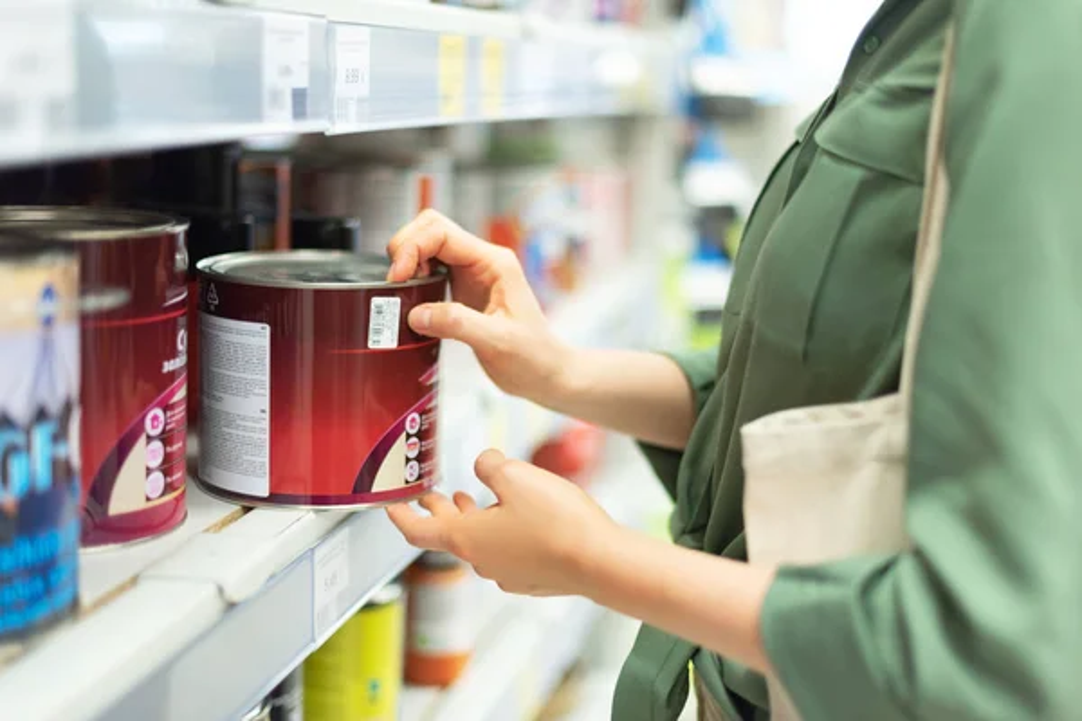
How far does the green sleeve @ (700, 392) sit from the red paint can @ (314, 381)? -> About 0.41 metres apart.
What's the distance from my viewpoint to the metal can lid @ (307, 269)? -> I'd say 1.38 metres.
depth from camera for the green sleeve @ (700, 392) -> It's 1.57 metres away.
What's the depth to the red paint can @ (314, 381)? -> About 1.26 metres from the camera.
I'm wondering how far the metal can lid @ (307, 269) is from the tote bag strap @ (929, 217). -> 0.44 metres
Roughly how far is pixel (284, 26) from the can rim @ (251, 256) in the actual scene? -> Approximately 0.21 metres.
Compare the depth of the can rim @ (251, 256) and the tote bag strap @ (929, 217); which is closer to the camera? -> The tote bag strap is in front.
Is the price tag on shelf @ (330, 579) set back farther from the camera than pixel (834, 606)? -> Yep.
